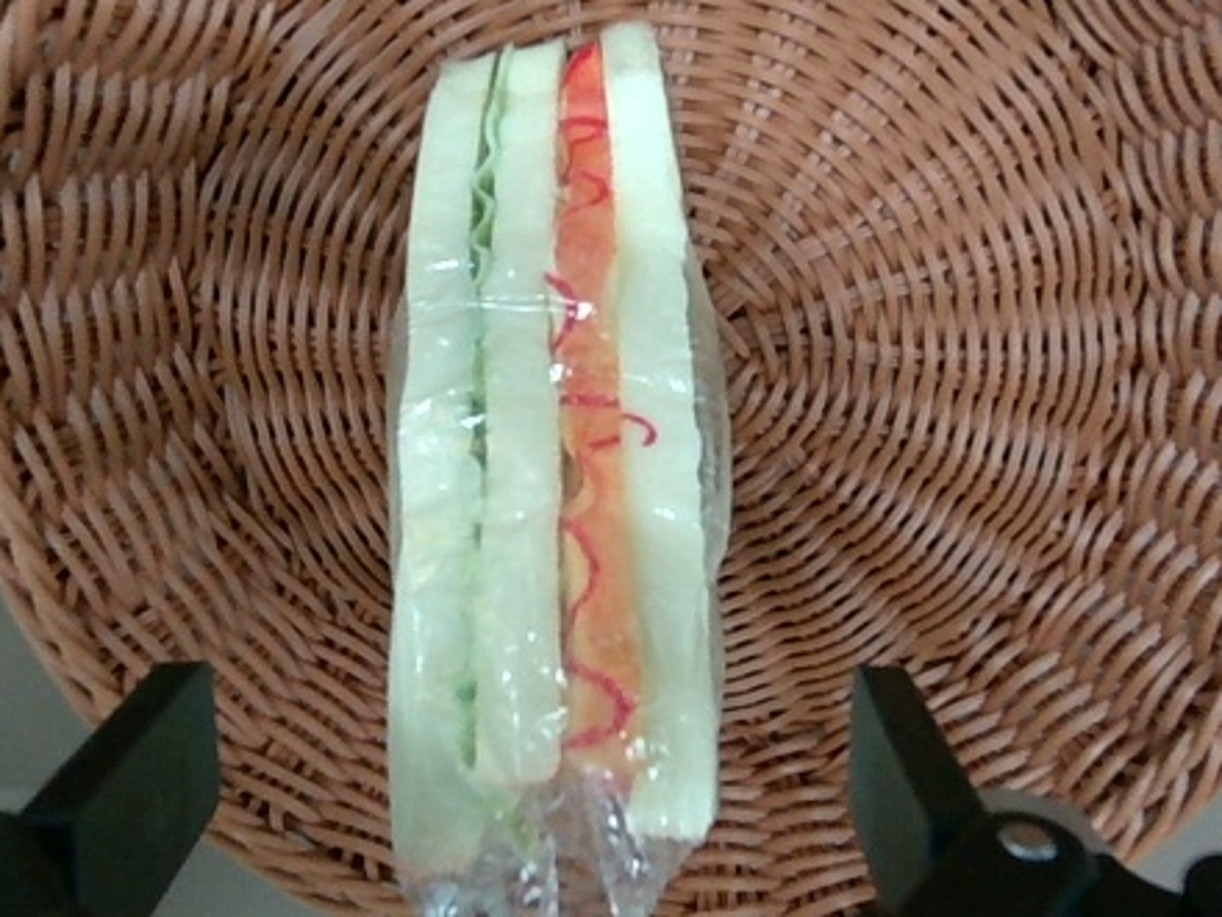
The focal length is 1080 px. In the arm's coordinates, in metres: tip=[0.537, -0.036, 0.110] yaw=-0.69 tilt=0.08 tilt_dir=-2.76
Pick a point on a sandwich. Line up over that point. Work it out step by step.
Sandwich: pixel (554, 518)
Spot straight below the gripper: (541, 682)
Error right in the image ≈ 0.002 m
Error up in the image ≈ 0.023 m
Image right, in the arm's axes = (cos(yaw), sin(yaw)) = (cos(-0.69), sin(-0.69)) = (0.771, -0.637)
Image up, in the arm's axes = (-sin(yaw), cos(yaw)) = (0.637, 0.771)
Move = error right * image right + error up * image up = 0.002 * (0.771, -0.637) + 0.023 * (0.637, 0.771) = (0.016, 0.016) m
Goal = tip + move = (0.537, -0.036) + (0.016, 0.016) = (0.553, -0.020) m
Distance to move = sqrt(0.016^2 + 0.016^2) = 0.023 m
Already lined up (within 0.02 m)? 0.023 >= 0.02, so no
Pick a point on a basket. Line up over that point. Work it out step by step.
Basket: pixel (1059, 212)
Spot straight below the gripper: (541, 682)
Error right in the image ≈ 0.106 m
Error up in the image ≈ 0.059 m
Image right, in the arm's axes = (cos(yaw), sin(yaw)) = (cos(-0.69), sin(-0.69)) = (0.771, -0.637)
Image up, in the arm's axes = (-sin(yaw), cos(yaw)) = (0.637, 0.771)
Move = error right * image right + error up * image up = 0.106 * (0.771, -0.637) + 0.059 * (0.637, 0.771) = (0.119, -0.022) m
Goal = tip + move = (0.537, -0.036) + (0.119, -0.022) = (0.656, -0.058) m
Distance to move = sqrt(0.119^2 + (-0.022)^2) = 0.121 m
Already lined up (within 0.02 m)? 0.121 >= 0.02, so no
